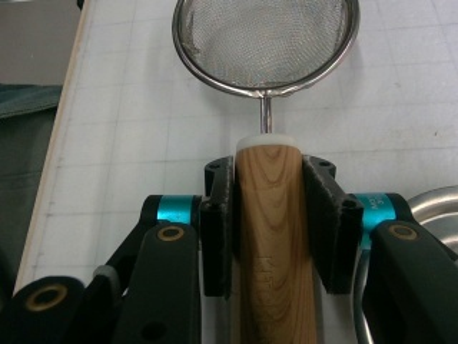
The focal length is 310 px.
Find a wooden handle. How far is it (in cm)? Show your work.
Pixel: (278, 297)
Endpoints: (241, 245), (307, 243)
Span in the image = √((307 - 241)² + (245 - 243)²) = 66 px
Real span ≈ 1.7 cm
Distance = focal length · real span / span in the image = 310 · 1.7 / 66 = 8.0 cm
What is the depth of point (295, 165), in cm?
8.8
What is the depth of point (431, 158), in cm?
11.3
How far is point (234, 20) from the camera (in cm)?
13.4
